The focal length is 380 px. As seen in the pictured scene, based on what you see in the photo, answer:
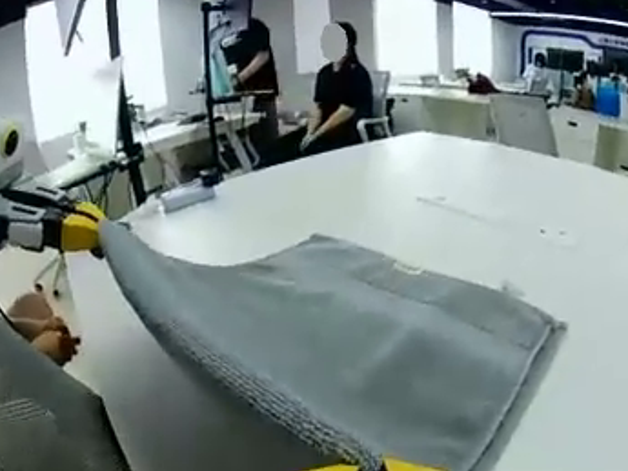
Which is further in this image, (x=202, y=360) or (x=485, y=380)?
(x=485, y=380)

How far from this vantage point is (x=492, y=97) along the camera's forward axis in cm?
129.5

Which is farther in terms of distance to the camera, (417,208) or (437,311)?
(417,208)

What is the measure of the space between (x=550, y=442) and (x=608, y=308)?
0.214 metres

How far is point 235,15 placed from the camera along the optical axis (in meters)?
1.760

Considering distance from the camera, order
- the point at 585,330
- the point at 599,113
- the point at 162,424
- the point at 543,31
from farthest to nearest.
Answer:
1. the point at 543,31
2. the point at 599,113
3. the point at 585,330
4. the point at 162,424

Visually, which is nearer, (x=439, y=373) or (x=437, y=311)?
(x=439, y=373)

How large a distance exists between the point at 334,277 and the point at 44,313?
835mm

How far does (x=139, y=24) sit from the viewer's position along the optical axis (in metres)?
3.852

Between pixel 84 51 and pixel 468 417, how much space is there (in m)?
4.954

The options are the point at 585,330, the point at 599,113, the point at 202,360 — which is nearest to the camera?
the point at 202,360

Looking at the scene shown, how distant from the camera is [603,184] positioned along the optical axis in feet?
2.404

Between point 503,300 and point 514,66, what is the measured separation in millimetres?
7409

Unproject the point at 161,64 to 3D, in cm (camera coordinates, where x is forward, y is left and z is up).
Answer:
(416.5, 191.3, 215.0)

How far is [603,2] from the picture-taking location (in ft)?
13.401

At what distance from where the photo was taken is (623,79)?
12.660 feet

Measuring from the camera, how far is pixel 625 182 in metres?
0.747

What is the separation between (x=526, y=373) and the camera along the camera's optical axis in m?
0.267

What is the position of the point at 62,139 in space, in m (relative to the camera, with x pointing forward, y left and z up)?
(3.615, 2.871, 1.191)

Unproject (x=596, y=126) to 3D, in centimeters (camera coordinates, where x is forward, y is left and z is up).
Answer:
(202.0, -185.3, 82.6)

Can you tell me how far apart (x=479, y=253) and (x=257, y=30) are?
93.36 inches

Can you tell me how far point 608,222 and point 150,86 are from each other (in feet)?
15.683

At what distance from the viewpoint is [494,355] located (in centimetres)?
29.5
